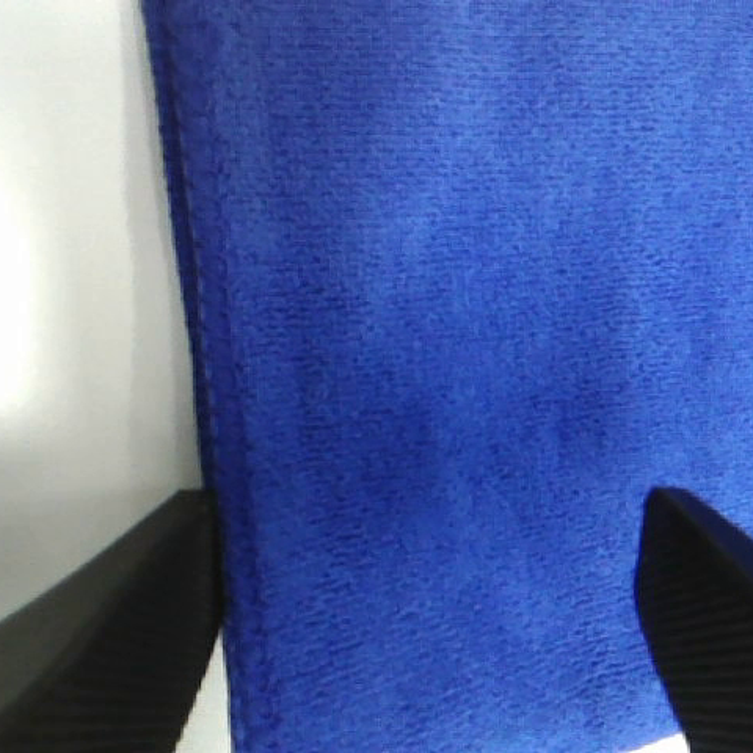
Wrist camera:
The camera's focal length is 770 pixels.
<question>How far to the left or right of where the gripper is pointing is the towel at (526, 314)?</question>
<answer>right by 18 millimetres</answer>
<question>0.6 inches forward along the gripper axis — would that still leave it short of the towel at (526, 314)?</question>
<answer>yes</answer>
